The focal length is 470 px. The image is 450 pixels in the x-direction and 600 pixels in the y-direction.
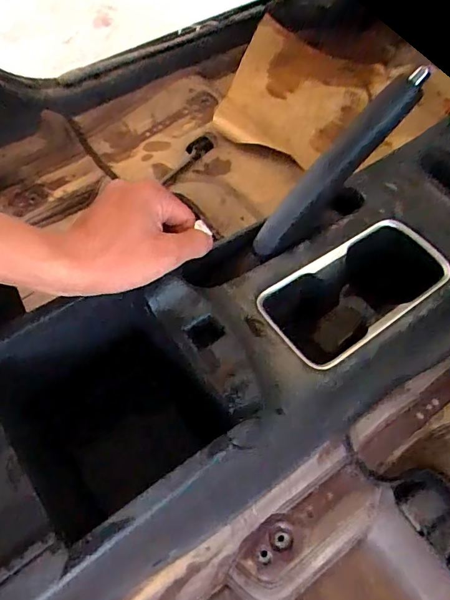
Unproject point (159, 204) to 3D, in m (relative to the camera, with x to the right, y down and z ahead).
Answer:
(-0.049, -0.070, 0.349)

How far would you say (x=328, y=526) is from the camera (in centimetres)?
60.6

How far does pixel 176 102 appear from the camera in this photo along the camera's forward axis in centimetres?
98.7

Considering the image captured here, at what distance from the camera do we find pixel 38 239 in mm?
310

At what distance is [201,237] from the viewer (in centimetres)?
36.4

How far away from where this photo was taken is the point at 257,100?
3.482 feet

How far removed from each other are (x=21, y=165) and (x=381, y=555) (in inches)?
34.39

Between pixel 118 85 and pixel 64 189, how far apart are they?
25.9 centimetres

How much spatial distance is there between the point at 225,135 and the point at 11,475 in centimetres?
73.4

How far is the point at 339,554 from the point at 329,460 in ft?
0.379

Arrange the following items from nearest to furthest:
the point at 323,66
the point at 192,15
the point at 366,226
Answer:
the point at 366,226
the point at 323,66
the point at 192,15

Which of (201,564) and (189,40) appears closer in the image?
(201,564)

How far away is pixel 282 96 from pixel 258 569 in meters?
0.945

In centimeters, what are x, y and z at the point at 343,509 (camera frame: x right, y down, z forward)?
(15.3, 26.9, 60.8)

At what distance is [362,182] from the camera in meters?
0.500

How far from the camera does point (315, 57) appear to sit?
1.070 m

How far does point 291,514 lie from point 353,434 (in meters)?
0.132

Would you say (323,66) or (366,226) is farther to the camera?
(323,66)

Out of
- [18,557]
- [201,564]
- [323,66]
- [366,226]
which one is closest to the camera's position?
[18,557]

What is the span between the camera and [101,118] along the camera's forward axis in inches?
37.83

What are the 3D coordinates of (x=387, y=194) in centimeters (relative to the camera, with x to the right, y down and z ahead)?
(16.8, -10.9, 48.6)

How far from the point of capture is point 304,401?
1.190ft

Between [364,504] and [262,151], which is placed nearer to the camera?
[364,504]
